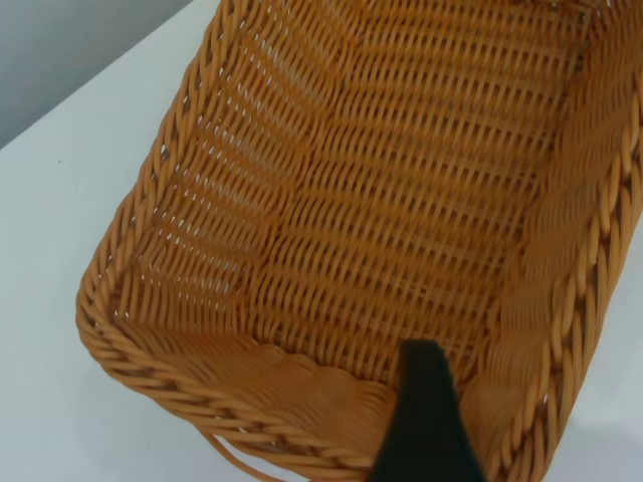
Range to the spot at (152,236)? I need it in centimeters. About 29.5 centimeters from the camera.
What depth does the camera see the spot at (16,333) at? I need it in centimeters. It's roughly 38.7 centimeters from the lens.
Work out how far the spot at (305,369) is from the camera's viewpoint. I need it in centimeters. The spot at (305,369) sits about 30.8 centimeters away.
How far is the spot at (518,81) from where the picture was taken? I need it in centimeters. Around 32.8 centimeters.
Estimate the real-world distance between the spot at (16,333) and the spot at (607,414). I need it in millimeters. The distance is about 337 millimeters.
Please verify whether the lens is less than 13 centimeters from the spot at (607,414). No.
